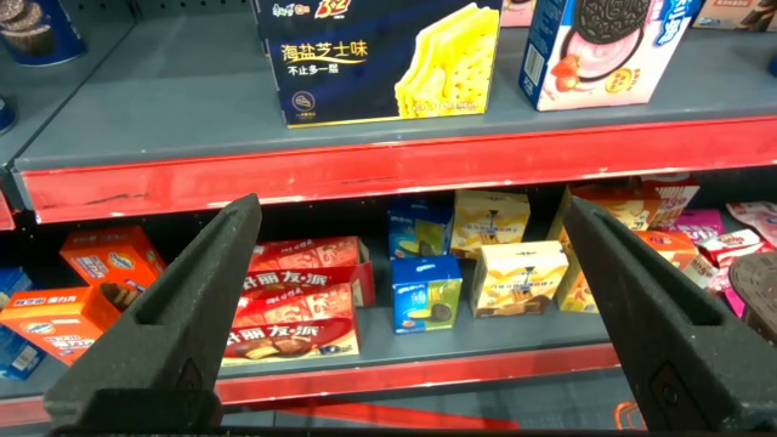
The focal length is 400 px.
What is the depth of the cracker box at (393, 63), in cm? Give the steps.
Actual size ~ 14.5 cm
Endpoints: (271, 63), (493, 63)
Size in the image = 493 - 271 = 222 px
Distance from the camera = focal length * actual size / size in the image = 400 * 14.5 / 222 = 26.1 cm
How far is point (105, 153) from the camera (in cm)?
26.9
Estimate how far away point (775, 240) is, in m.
0.628
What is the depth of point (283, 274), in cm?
52.0
